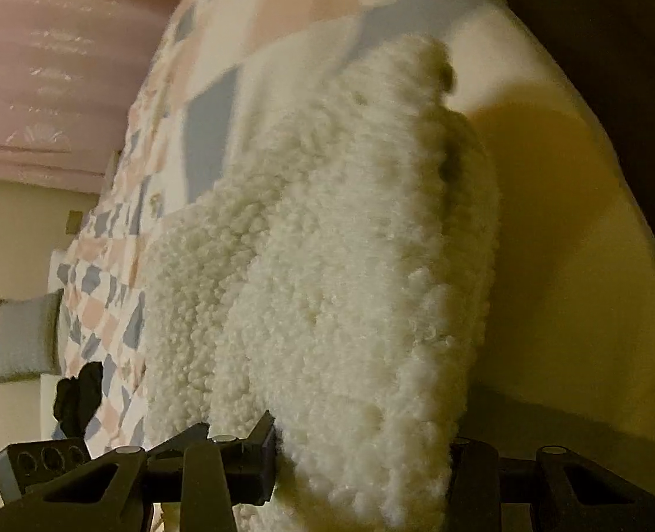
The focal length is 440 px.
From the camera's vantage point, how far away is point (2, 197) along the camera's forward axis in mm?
2064

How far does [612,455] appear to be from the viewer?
126mm

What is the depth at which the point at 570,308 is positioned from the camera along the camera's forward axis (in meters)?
0.152

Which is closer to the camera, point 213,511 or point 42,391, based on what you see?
point 213,511

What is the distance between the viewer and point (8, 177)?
6.715ft

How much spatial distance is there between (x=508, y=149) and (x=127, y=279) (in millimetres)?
961

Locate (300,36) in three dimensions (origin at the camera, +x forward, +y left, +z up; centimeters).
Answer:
(33.6, 2.4, 19.5)

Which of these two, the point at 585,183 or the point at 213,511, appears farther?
the point at 585,183

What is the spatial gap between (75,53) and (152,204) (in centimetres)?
139.1

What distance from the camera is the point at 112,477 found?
0.075 metres

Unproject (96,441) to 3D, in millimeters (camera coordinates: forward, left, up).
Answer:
(1169, 738, -527)

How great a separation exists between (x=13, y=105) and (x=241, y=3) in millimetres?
2068

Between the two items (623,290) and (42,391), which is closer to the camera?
(623,290)

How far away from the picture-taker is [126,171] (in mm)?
1289

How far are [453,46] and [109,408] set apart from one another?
4.089 feet

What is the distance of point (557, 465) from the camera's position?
0.074 metres

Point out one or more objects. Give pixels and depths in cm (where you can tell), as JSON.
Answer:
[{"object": "quilt", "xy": [228, 72], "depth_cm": 41.5}, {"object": "pink curtain", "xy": [4, 42]}, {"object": "grey cushion", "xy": [25, 336], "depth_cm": 169.9}]

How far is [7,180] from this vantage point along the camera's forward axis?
2124mm
